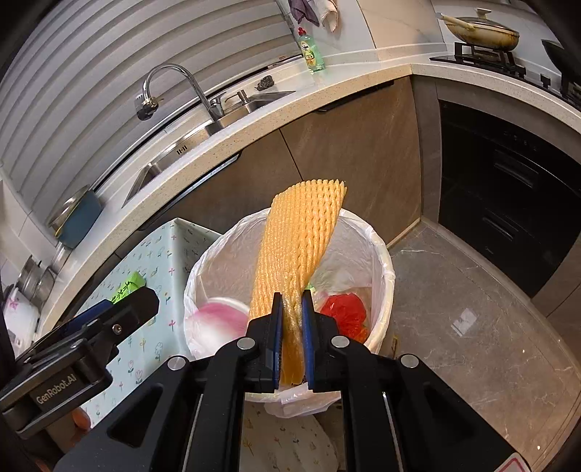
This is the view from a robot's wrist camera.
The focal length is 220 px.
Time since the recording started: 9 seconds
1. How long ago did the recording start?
The recording started 9 seconds ago.
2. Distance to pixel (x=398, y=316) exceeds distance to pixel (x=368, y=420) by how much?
~759 mm.
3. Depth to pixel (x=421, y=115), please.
~602 mm.
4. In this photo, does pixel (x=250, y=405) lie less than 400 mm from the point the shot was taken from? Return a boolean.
True
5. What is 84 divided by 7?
12
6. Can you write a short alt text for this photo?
A gripper holds a long yellow-orange object above a lined bin in a kitchen.
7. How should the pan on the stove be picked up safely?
By its handle
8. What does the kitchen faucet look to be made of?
Shiny metal
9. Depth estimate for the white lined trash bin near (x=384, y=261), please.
~208 mm.
